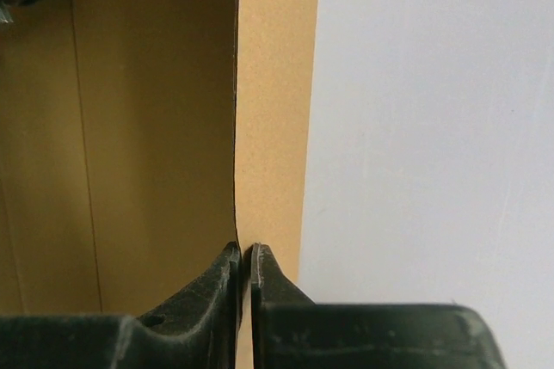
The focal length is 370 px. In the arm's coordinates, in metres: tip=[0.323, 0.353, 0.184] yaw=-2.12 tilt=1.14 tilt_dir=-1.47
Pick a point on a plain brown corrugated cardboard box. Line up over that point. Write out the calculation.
Plain brown corrugated cardboard box: pixel (69, 174)
Spot straight below the gripper: (21, 196)
Offset right in the picture ≈ 0.019 m
Offset up in the picture ≈ 0.013 m
Picture right, in the arm's axes = (cos(yaw), sin(yaw)) = (cos(-2.12), sin(-2.12)) = (-0.522, -0.853)
Picture up, in the arm's axes = (-sin(yaw), cos(yaw)) = (0.853, -0.522)
Move = offset right × picture right + offset up × picture up = 0.019 × (-0.522, -0.853) + 0.013 × (0.853, -0.522) = (0.001, -0.023) m
New position = tip + move = (0.323, 0.353) + (0.001, -0.023) = (0.324, 0.330) m
Distance to move = √(0.001² + (-0.023)²) = 0.023 m
Lined up before moving (within 0.02 m)? 0.023 ≥ 0.02, so no
